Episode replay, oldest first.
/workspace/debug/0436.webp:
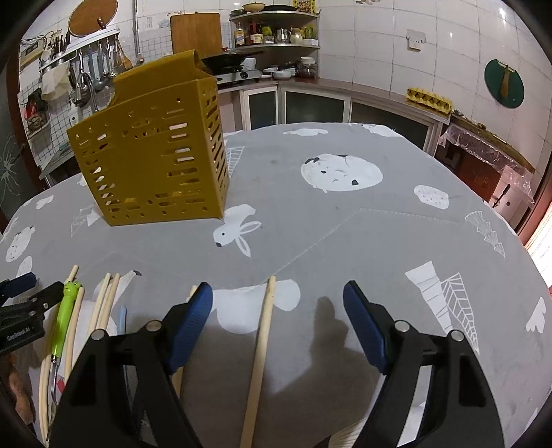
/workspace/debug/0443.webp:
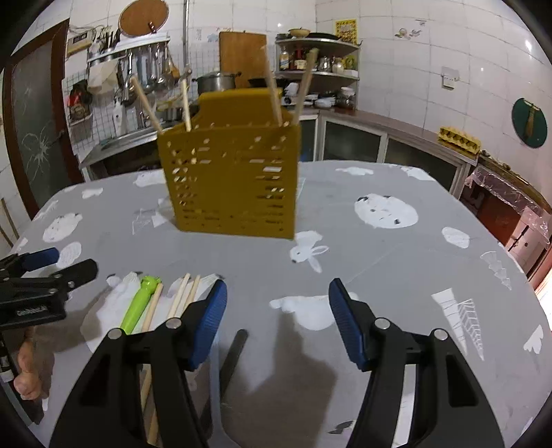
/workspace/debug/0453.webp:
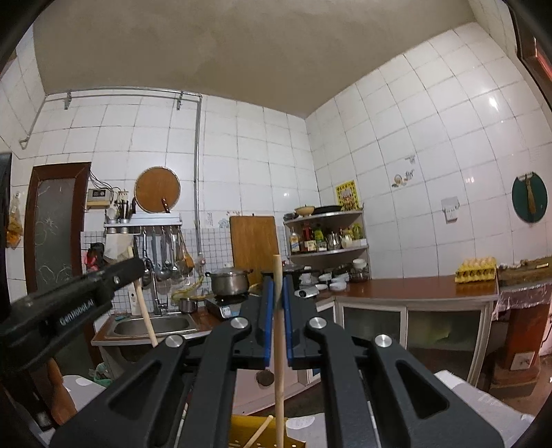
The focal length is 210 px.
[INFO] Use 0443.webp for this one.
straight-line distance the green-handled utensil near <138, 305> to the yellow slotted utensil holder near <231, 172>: 6.5 inches.
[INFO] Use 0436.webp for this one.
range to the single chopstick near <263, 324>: 5.0 inches.
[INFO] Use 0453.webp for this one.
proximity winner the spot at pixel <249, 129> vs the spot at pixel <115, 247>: The spot at pixel <115, 247>.
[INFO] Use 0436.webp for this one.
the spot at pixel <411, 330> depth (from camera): 2.4 inches.
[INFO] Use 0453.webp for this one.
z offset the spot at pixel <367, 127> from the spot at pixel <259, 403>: 29.6 inches.
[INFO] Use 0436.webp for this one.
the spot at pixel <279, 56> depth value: 60.0 inches.
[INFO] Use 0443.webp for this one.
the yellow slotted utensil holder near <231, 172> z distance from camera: 8.3 inches.
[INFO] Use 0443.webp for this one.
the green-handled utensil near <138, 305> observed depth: 6.5 inches.
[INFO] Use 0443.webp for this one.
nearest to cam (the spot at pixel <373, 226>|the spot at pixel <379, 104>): The spot at pixel <373, 226>.
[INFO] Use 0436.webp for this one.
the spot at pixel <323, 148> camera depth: 12.2 inches.
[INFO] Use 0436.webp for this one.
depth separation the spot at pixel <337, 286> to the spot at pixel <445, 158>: 37.4 inches.
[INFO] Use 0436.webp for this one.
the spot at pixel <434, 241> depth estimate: 6.7 inches.
